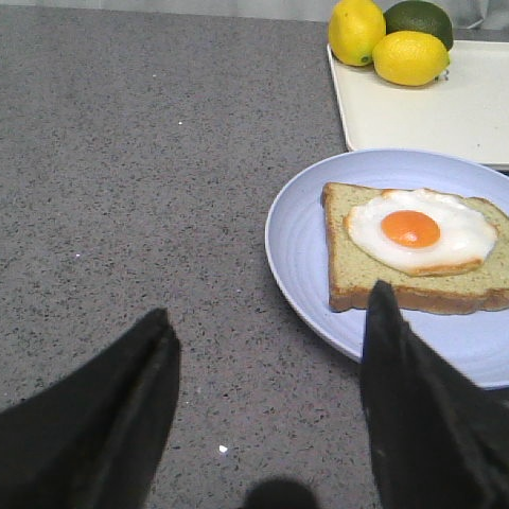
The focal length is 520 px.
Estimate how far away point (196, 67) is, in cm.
60.5
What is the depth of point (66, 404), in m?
0.076
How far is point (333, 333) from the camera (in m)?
0.329
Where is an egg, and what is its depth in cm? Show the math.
Pixel: (420, 232)
Edge pixels: (347, 232), (496, 232)
Size in pixels = 496 - 347 = 149 px
Real size: about 10.4 cm
Distance = focal length * real size / size in pixels = 520 * 10.4 / 149 = 36.3 cm
